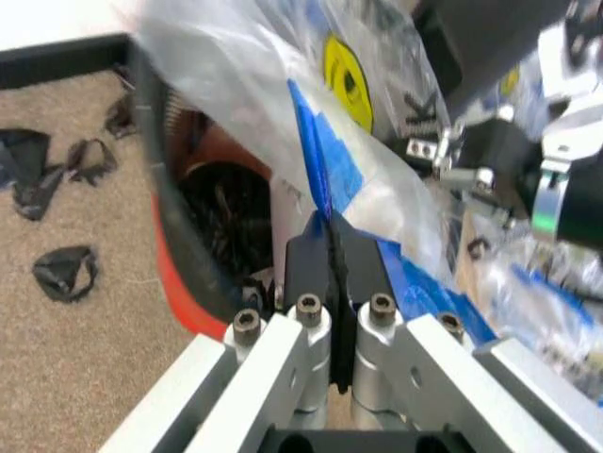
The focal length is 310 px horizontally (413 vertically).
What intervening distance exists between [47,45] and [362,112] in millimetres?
437

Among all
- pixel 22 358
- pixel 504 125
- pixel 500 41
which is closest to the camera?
pixel 504 125

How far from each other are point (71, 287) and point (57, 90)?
224 mm

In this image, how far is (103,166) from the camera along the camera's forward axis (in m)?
0.453

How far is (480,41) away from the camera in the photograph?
62.0 centimetres

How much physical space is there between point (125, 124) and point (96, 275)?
182 millimetres

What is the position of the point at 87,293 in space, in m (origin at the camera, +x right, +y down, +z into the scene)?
(-0.287, 0.068, 0.409)

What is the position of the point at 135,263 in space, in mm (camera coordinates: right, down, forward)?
(-240, 41, 443)

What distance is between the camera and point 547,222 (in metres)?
0.206

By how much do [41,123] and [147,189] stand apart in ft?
0.501

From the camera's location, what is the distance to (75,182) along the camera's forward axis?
1.423 feet

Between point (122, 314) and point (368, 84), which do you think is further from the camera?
point (122, 314)

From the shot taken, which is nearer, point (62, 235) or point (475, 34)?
point (62, 235)

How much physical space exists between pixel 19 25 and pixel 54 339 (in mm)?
295

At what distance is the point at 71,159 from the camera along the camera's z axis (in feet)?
1.434

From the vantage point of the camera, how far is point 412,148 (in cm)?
28.3

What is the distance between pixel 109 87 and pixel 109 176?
0.114 meters

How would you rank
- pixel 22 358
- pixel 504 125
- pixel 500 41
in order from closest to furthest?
1. pixel 504 125
2. pixel 22 358
3. pixel 500 41

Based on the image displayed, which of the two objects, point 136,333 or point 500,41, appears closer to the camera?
point 136,333

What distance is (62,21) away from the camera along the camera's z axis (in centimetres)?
40.1

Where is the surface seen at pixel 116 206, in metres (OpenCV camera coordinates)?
(-0.271, -0.022, 0.449)

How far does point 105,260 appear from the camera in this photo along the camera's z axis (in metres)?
0.428

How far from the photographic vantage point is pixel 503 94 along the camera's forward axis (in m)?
0.855
